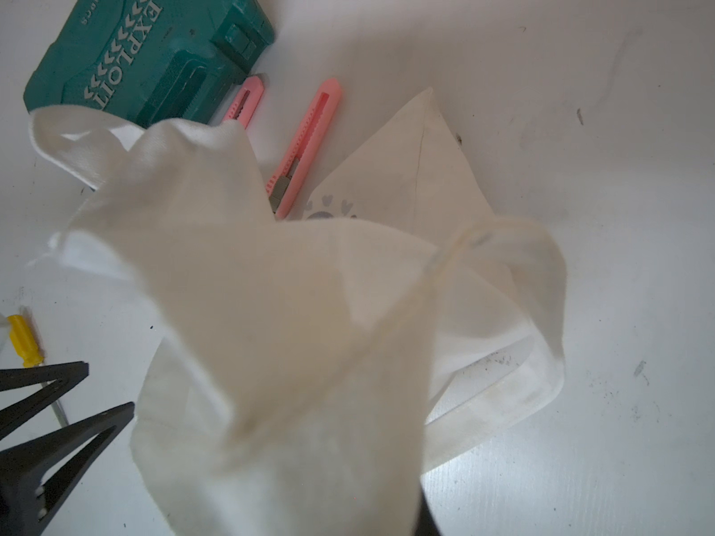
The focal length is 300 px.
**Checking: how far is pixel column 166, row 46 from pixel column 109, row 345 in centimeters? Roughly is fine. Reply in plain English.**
distance from pixel column 166, row 46 to pixel column 109, row 345 is roughly 32 centimetres

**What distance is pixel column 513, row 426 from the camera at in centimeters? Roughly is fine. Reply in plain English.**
The range from the camera to pixel column 513, row 426 is 25 centimetres.

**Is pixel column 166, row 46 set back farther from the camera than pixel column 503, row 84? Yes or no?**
yes

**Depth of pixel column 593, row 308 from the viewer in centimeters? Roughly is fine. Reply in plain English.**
Pixel column 593, row 308 sits 24 centimetres from the camera.

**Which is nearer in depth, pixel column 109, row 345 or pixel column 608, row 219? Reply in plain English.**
Of pixel column 608, row 219 and pixel column 109, row 345, the one nearer the lens is pixel column 608, row 219.

